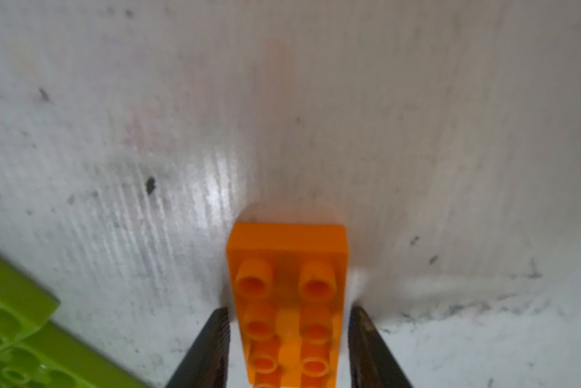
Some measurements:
[request] how much the gripper must go left-right, up-down and front-back for touching the lone orange two-by-four brick at x=288, y=242?
[reply] Left by 0.1 cm / up by 3.9 cm / back by 0.5 cm
